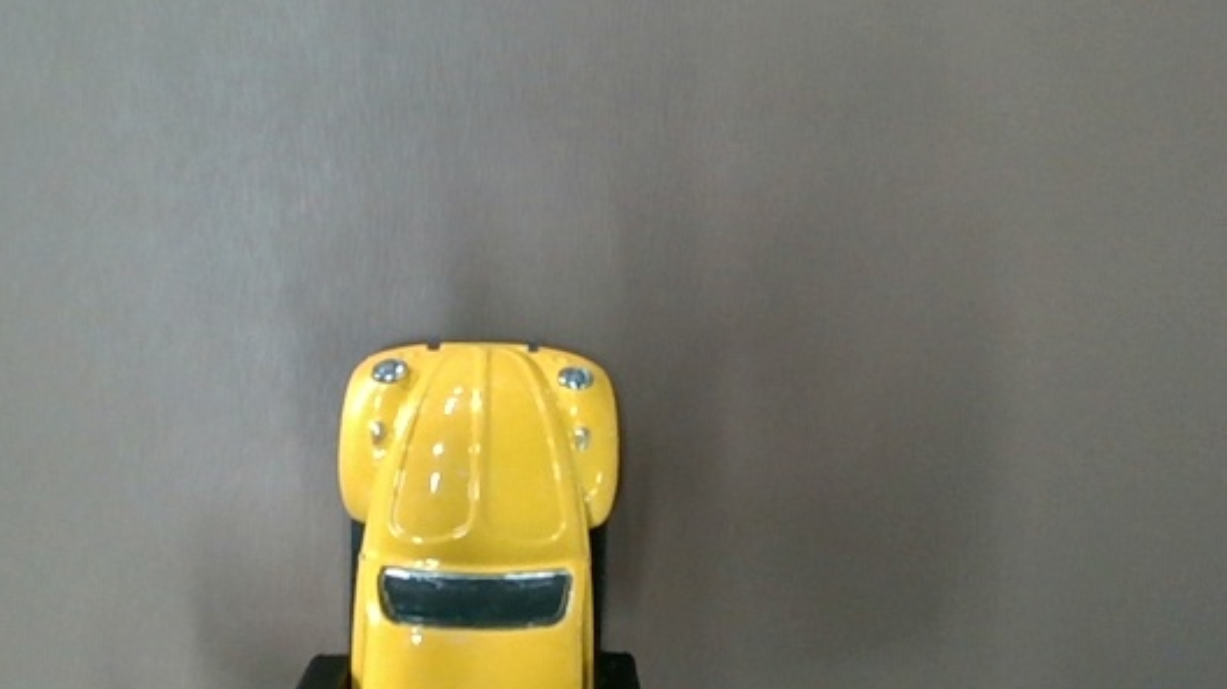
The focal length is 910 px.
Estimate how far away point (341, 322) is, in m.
0.167
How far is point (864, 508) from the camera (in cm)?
17.2
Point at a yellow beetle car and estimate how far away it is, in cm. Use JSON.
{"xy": [476, 445], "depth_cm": 14.0}
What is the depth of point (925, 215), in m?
0.169
